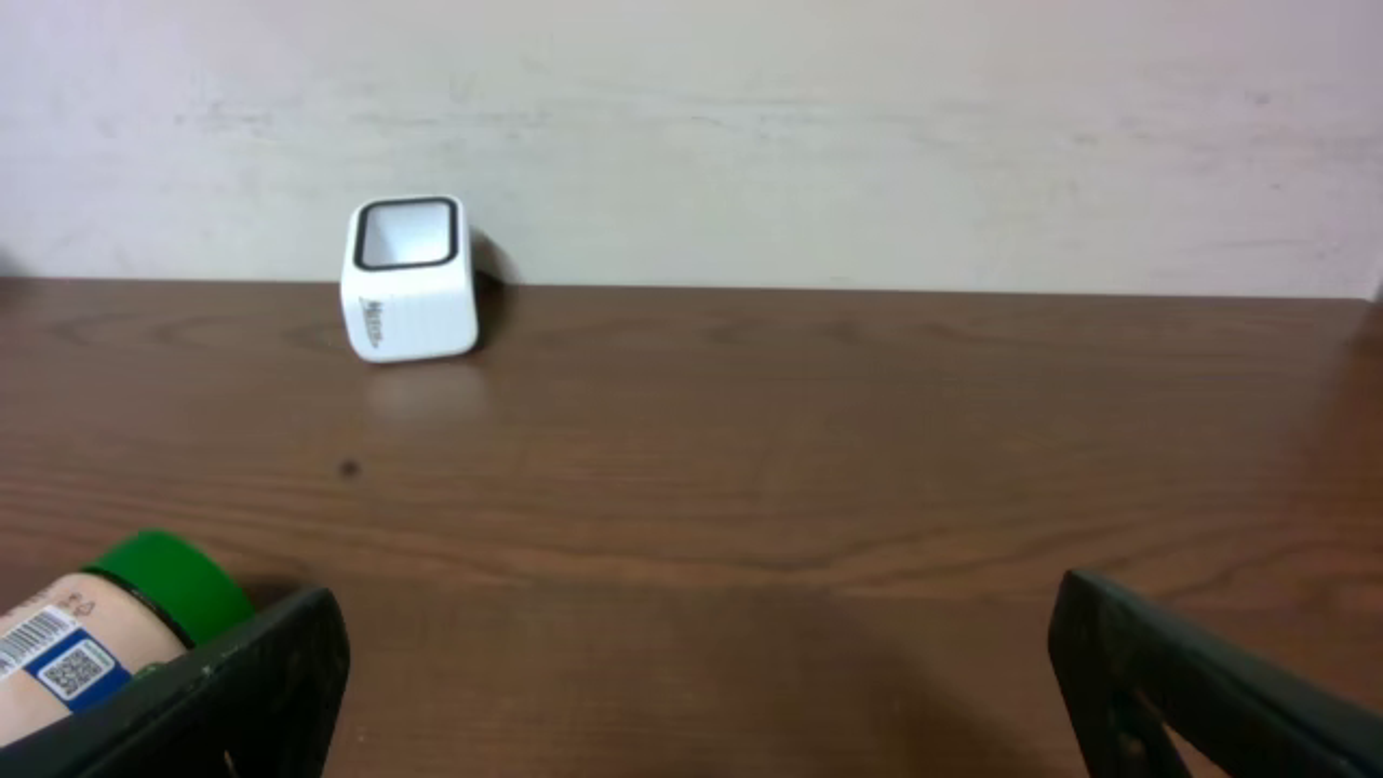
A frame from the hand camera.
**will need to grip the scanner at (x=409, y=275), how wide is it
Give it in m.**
Approximately 0.086 metres

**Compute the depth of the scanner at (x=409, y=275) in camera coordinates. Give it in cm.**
Approximately 47.0 centimetres

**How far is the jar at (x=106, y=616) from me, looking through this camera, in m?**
Approximately 0.223 metres

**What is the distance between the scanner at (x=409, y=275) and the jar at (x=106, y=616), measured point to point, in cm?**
Approximately 28.8 centimetres

